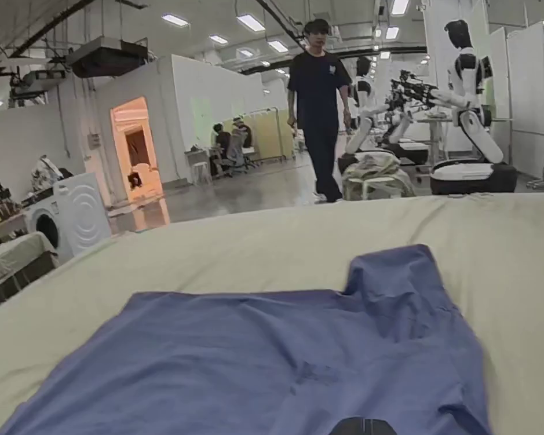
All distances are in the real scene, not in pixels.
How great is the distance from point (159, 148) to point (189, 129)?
82.5cm

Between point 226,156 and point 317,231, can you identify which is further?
point 226,156

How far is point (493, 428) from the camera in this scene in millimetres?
200

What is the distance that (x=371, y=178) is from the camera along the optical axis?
159.6 centimetres

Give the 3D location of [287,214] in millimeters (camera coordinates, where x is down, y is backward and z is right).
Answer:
(-10, -1112, 49)

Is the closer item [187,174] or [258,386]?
[258,386]

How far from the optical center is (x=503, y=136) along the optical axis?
359.8 centimetres

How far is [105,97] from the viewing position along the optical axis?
7.393 m

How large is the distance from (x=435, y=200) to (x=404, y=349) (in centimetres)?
78.5

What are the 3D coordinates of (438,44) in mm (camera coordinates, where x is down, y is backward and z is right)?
(-3276, -4969, 2703)

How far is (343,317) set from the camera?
1.437 ft

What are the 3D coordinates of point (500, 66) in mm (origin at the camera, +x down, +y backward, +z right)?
(-2193, -3414, 2798)

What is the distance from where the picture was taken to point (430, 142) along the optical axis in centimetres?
420.5

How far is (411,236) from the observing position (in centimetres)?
70.0

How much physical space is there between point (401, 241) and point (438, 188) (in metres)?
1.970

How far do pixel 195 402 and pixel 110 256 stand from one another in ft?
3.025

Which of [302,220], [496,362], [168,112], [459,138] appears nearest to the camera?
[496,362]

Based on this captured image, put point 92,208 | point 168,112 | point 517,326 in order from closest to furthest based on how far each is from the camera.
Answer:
point 517,326 < point 92,208 < point 168,112

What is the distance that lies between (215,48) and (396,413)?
9.284 m

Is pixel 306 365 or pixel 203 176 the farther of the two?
pixel 203 176

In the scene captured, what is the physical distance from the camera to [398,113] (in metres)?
4.967

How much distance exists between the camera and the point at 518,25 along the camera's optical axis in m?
6.333

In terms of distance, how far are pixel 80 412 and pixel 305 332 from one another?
0.333 meters
